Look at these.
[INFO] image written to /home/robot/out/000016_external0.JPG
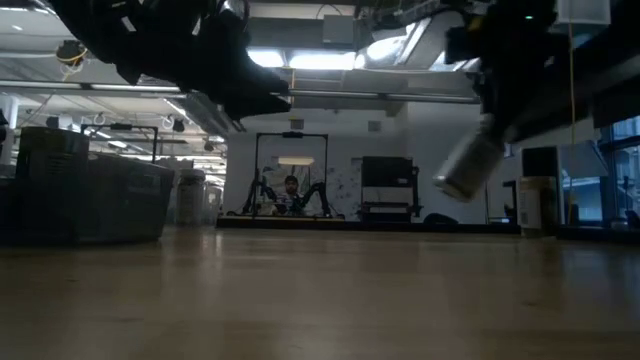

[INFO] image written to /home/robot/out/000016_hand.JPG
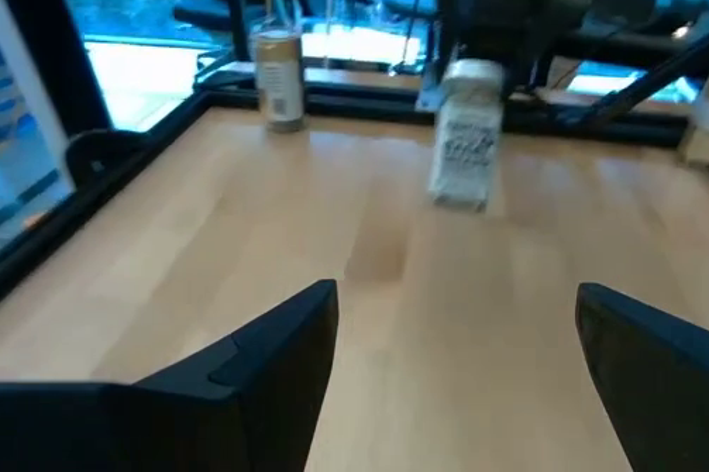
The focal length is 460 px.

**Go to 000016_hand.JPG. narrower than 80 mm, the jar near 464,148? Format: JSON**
{"result": true}

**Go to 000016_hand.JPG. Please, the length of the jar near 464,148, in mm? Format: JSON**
{"result_mm": 100}

